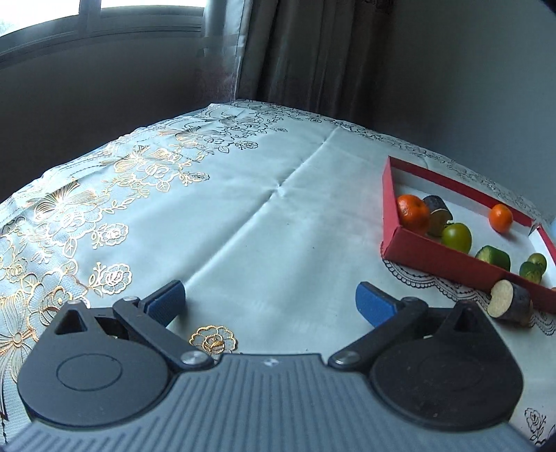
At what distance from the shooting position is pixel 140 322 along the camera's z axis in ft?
0.252

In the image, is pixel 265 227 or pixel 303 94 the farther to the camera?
pixel 303 94

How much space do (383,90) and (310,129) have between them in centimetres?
93.5

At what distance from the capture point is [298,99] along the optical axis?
808 mm

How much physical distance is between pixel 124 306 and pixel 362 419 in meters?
0.089

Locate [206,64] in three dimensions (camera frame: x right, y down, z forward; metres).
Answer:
(-0.191, -0.464, 0.653)

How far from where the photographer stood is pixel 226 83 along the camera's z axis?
0.656 m

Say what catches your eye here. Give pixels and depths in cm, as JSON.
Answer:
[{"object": "green tomato", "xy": [457, 237], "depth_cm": 20.1}, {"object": "pale tablecloth", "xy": [243, 216], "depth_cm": 22.9}, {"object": "red tray", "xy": [448, 260], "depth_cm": 18.1}]

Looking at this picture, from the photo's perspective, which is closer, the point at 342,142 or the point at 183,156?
the point at 183,156

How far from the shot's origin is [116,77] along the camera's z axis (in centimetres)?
56.3

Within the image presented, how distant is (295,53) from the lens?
68.8cm

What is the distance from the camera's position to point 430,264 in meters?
0.191

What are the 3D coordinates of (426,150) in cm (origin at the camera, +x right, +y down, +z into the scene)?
(38.4, -17.4, 53.8)

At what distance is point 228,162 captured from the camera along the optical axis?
0.313 m

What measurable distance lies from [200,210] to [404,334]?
0.194m

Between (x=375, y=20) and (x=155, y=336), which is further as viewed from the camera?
(x=375, y=20)

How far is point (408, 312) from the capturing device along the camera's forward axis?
0.082 metres

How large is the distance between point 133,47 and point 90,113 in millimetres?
230
